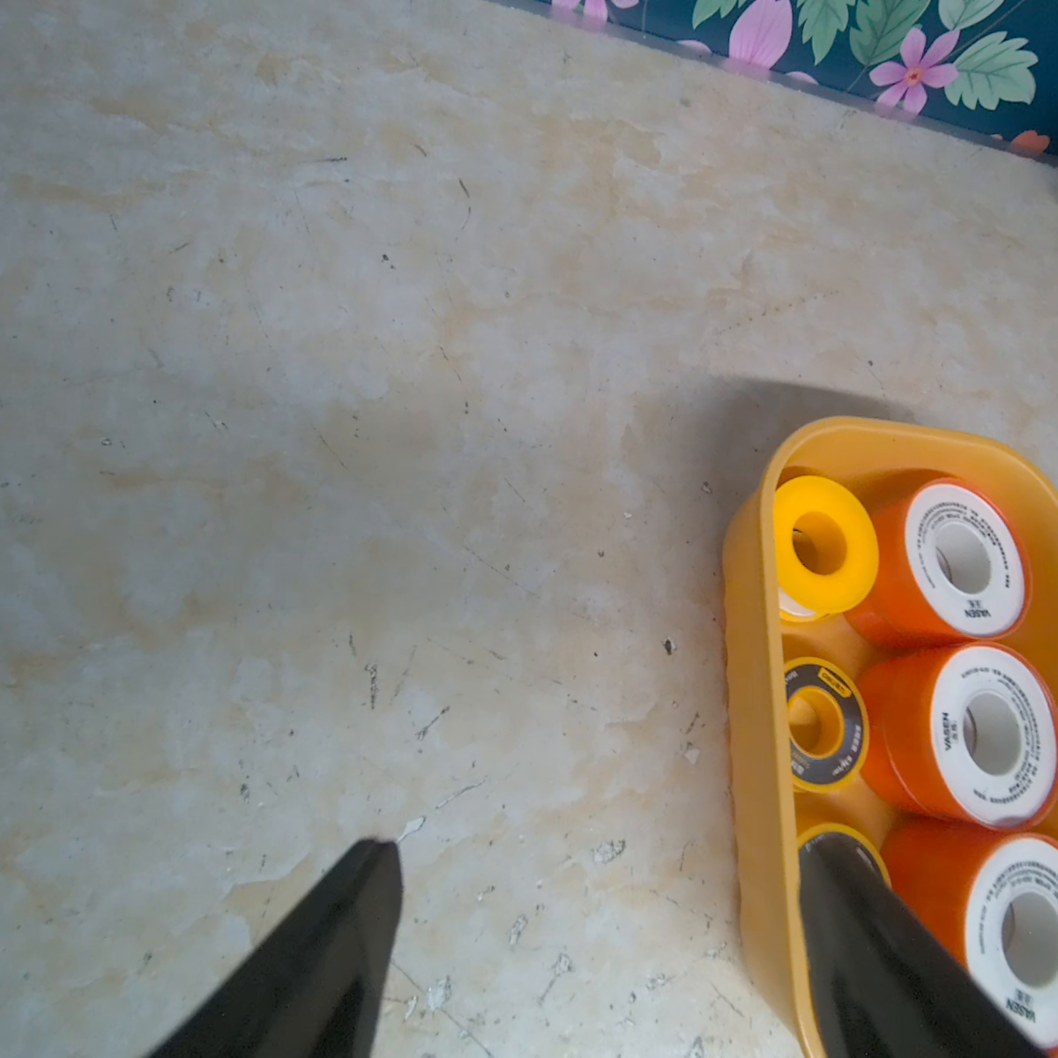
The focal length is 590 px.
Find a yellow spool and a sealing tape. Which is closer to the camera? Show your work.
Yellow spool: pixel (823, 526), depth ~ 26.9 cm
Sealing tape: pixel (1005, 897), depth ~ 22.3 cm
Comparison: 22.3 < 26.9
Answer: sealing tape
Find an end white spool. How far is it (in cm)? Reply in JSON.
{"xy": [964, 553], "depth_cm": 28.0}
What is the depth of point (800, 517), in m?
0.266
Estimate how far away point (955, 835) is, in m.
0.243
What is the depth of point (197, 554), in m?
0.239
